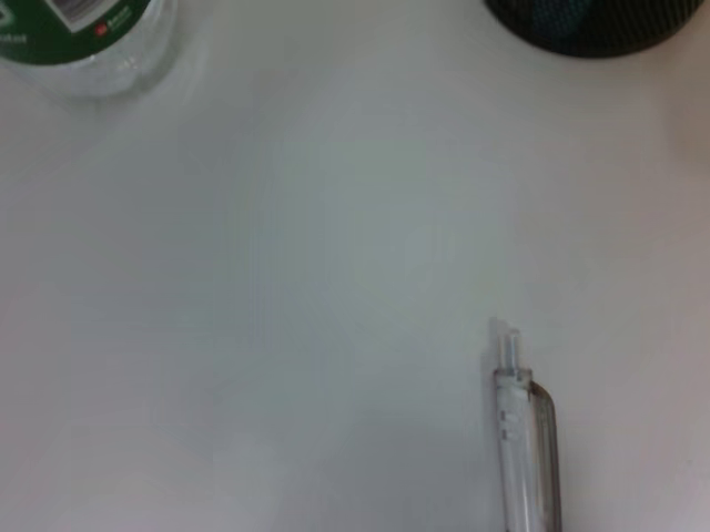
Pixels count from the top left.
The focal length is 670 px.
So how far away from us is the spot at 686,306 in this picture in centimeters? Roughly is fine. 20 centimetres
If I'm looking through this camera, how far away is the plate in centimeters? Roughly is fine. not in view
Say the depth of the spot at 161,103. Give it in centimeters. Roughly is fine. 22 centimetres
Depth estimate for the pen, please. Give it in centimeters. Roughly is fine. 19 centimetres
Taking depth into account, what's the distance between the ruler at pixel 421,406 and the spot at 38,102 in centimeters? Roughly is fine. not in frame
